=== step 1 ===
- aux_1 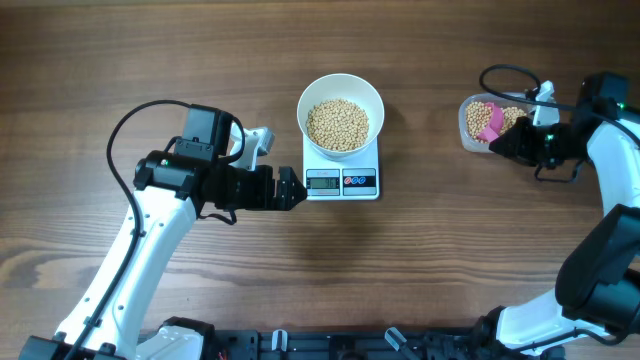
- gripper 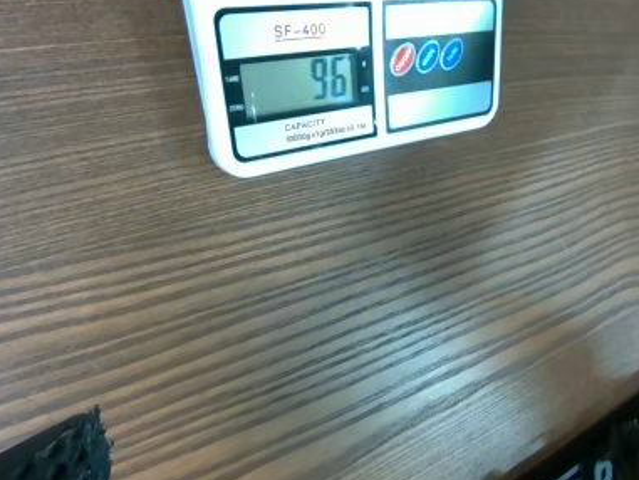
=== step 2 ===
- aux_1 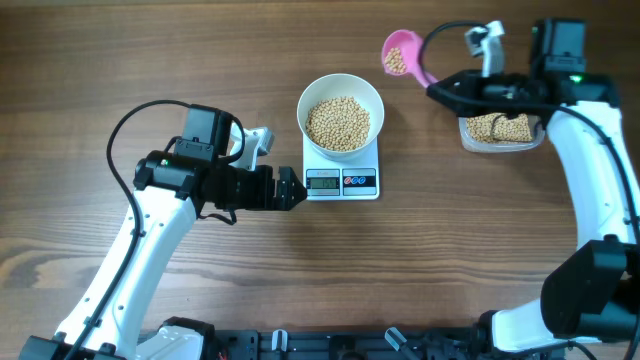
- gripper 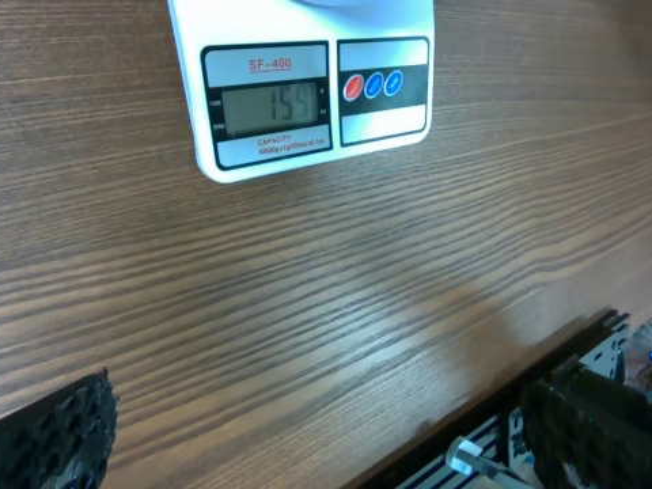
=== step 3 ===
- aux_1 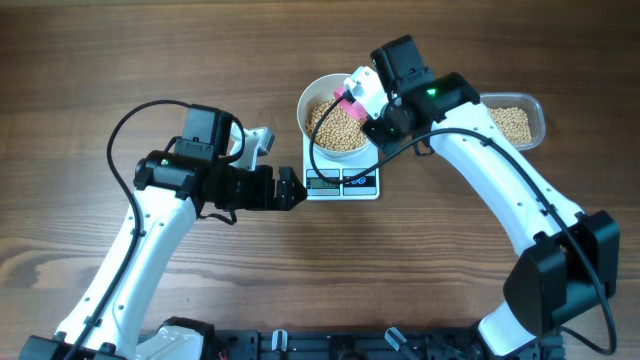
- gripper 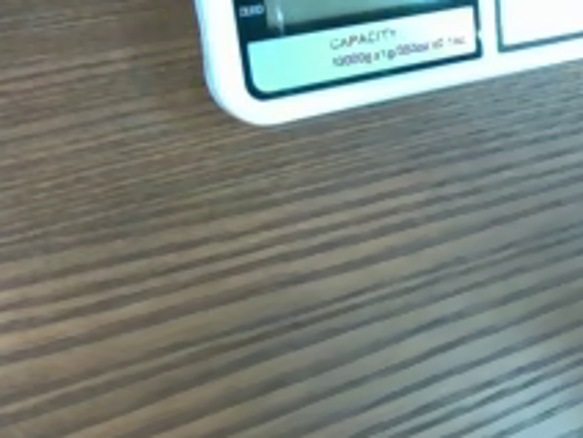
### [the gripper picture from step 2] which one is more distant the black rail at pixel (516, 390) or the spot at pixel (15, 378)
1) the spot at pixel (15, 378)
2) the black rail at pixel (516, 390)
2

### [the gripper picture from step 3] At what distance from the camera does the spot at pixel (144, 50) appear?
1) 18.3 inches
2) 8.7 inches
2

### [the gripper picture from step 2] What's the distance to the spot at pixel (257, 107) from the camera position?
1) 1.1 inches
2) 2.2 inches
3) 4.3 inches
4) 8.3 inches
4

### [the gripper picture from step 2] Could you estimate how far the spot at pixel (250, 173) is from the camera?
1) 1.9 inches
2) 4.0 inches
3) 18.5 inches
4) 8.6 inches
4

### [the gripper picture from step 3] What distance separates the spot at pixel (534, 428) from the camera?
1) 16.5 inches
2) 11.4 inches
2

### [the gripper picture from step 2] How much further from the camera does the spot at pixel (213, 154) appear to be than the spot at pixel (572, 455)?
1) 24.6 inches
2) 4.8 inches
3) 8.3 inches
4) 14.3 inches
2

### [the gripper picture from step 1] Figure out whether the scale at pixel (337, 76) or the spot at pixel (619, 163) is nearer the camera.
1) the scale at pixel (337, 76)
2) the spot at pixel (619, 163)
1

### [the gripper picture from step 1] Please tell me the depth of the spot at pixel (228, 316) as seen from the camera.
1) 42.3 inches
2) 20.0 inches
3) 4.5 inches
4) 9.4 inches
4

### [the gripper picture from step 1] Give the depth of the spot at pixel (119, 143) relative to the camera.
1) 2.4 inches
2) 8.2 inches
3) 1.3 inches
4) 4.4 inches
2

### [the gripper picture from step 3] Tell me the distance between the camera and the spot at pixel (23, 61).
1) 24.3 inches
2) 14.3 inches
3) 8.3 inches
3

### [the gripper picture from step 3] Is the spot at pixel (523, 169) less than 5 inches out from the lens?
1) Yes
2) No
2

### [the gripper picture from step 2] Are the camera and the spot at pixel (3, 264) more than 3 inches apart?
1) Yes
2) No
1

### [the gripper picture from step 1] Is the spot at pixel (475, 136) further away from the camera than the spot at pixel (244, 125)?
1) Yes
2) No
1

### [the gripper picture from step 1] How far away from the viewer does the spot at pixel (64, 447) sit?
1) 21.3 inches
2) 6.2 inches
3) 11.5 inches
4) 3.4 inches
4

